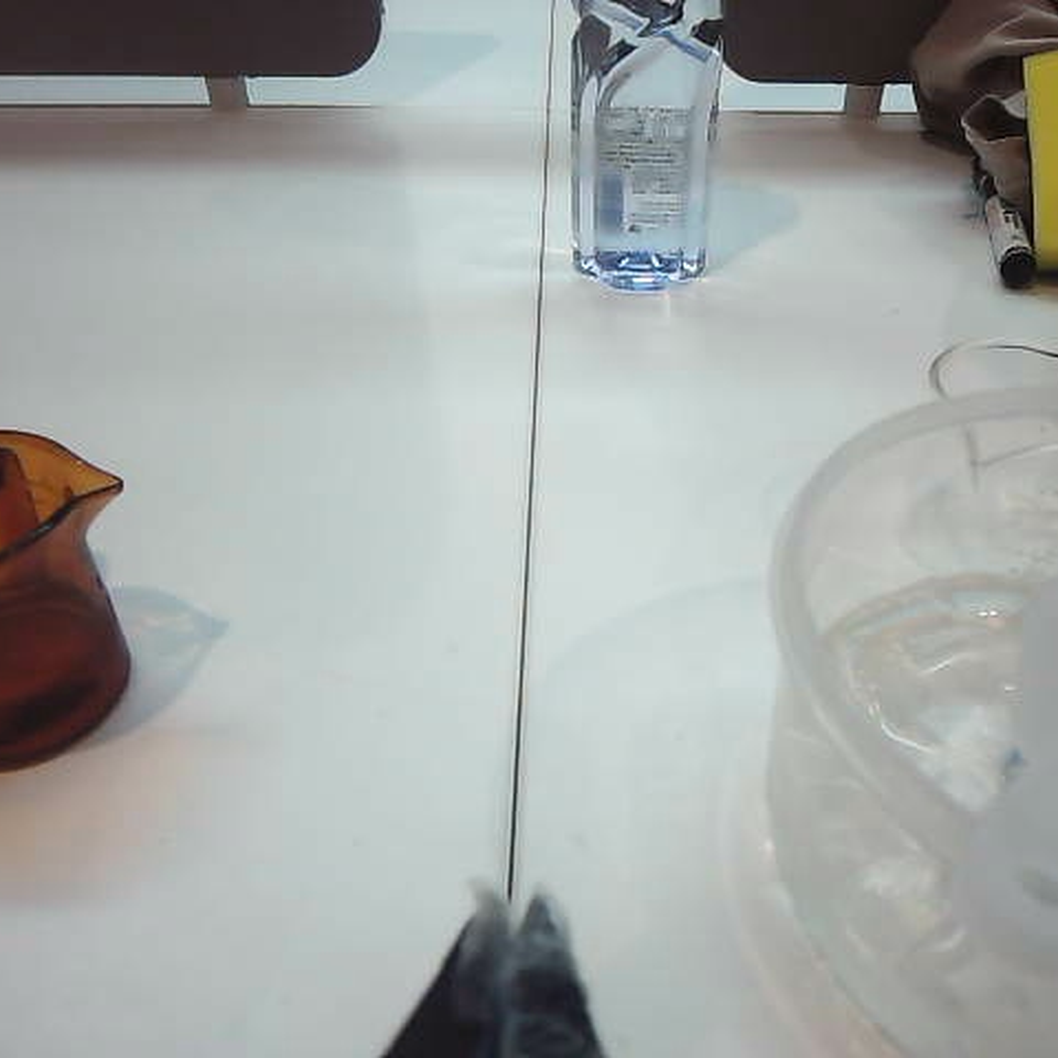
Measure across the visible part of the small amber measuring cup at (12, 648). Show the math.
True span ≈ 8.0 cm
Edges: (12, 433), (12, 768)
Span in pixels = 768 − 433 = 335 px
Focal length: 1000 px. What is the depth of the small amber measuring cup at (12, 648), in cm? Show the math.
Distance = focal length × true span / span in pixels = 1000 × 8.0 / 335 = 23.9 cm
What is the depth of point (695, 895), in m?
0.218
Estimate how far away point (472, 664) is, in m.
0.270
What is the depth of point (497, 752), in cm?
24.8
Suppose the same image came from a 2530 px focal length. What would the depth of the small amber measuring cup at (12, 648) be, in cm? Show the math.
Distance = focal length × true span / span in pixels = 2530 × 8.0 / 335 = 60.4 cm
